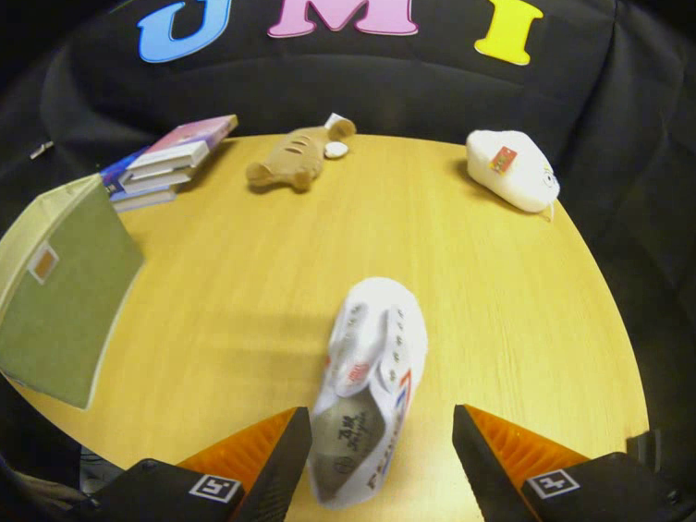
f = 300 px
Is the spot at pixel (x=274, y=319) less than 0.4 m out from the lens?
A. No
B. Yes
Answer: B
The spot at pixel (x=560, y=337) vs the spot at pixel (x=577, y=405), which is nearer the lens?
A. the spot at pixel (x=577, y=405)
B. the spot at pixel (x=560, y=337)
Answer: A
For my depth test, please say which of the spot at pixel (x=504, y=110) and the spot at pixel (x=336, y=279) is the farther object.
A. the spot at pixel (x=504, y=110)
B. the spot at pixel (x=336, y=279)
Answer: A
Camera-to-spot at pixel (x=493, y=185) range?
A. 0.447 m
B. 0.746 m
C. 0.161 m
D. 0.268 m
Answer: A
Kindly provide the distance between the spot at pixel (x=560, y=337) and the spot at pixel (x=504, y=110).
A. 0.475 m
B. 0.691 m
C. 0.327 m
D. 1.004 m
Answer: B
